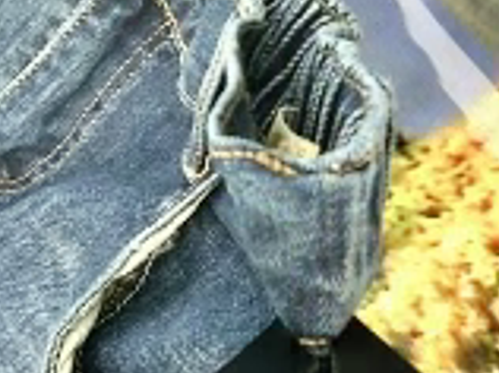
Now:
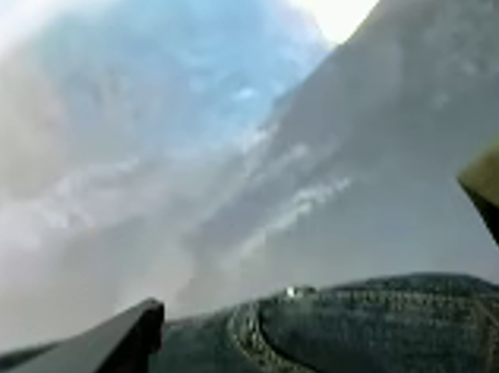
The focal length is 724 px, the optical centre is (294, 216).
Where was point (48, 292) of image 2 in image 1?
out of view
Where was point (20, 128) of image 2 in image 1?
out of view
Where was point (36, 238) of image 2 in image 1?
out of view
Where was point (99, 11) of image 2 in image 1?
out of view
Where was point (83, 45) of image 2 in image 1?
out of view
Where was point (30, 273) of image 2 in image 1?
out of view
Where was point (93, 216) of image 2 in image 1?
out of view
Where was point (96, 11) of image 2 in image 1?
out of view
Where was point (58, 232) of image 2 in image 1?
out of view
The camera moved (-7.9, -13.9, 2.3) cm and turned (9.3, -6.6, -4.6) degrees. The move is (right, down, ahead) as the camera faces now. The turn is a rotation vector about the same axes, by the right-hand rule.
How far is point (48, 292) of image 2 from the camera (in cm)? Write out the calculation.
Same point in image 1: out of view, so can't triangulate
Depth by eye ≈ 49.0 cm
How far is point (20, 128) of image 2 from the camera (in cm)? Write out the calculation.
Same point in image 1: out of view, so can't triangulate
Depth by eye ≈ 50.5 cm
